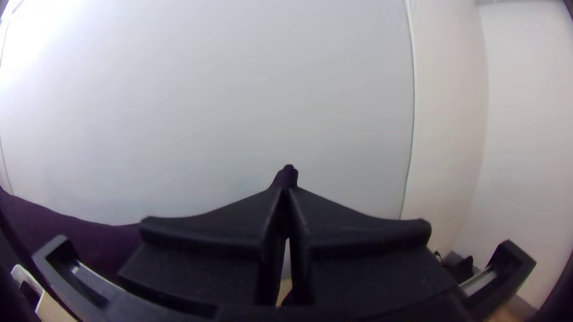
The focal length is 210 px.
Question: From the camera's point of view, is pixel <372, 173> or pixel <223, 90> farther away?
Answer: pixel <372, 173>

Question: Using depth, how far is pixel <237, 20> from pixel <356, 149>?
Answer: 48.1 cm

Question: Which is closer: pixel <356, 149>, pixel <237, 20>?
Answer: pixel <237, 20>

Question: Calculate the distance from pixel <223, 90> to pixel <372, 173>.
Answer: 51.0 cm

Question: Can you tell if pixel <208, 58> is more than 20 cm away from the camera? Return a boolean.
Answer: true

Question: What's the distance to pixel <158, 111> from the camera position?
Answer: 40.9 cm

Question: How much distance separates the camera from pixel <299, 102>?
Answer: 50.9 cm

